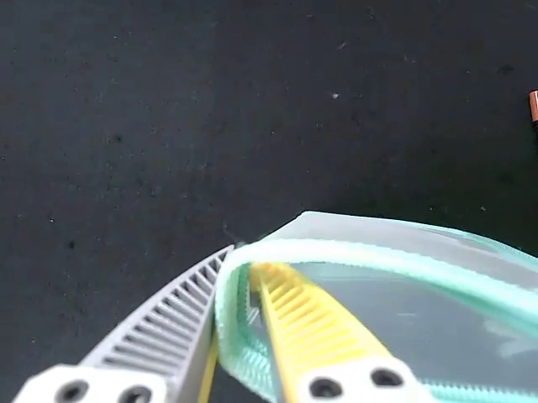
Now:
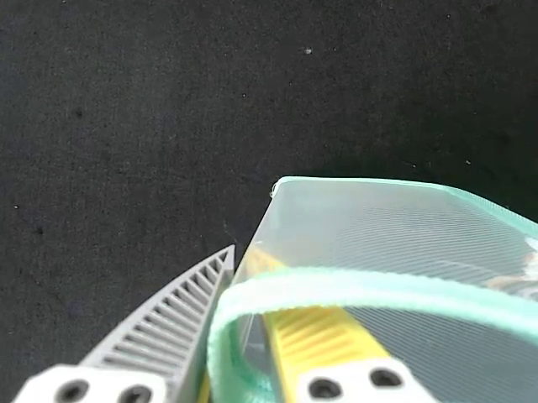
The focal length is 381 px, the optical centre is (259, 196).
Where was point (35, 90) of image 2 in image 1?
[81, 114]
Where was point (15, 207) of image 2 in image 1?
[51, 221]
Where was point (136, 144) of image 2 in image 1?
[169, 171]
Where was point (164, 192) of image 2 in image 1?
[191, 217]
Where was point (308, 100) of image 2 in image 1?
[332, 140]
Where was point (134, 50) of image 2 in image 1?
[175, 85]
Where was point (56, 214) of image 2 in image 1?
[89, 230]
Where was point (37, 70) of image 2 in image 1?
[84, 96]
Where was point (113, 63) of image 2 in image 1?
[154, 95]
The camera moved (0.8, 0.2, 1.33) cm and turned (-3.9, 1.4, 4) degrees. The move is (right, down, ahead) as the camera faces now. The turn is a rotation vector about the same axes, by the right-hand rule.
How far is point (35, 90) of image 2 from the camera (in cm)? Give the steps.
Same point in image 1: (81, 114)
Lens distortion: small
Corrected for the turn = (81, 114) rotated by (3.9, -1.4, -4) degrees = (60, 99)
Shift in x = 60 - 35 = 25 px
Pixels from centre = 60 - 259 = -199 px
Depth = (focal length * move right - pixels from centre * move ahead) / shift = (381 * 0.8 - (-199) * 1.33) / 25 = (304.8 - (-264.67)) / 25 = 569.47 / 25 = 22.8 cm
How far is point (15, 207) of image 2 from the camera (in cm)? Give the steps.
Same point in image 1: (51, 221)
Lens distortion: small
Corrected for the turn = (51, 221) rotated by (3.9, -1.4, -4) degrees = (41, 210)
Shift in x = 41 - 15 = 26 px
Pixels from centre = 41 - 259 = -218 px
Depth = (focal length * move right - pixels from centre * move ahead) / shift = (381 * 0.8 - (-218) * 1.33) / 26 = (304.8 - (-289.94)) / 26 = 594.74 / 26 = 22.9 cm
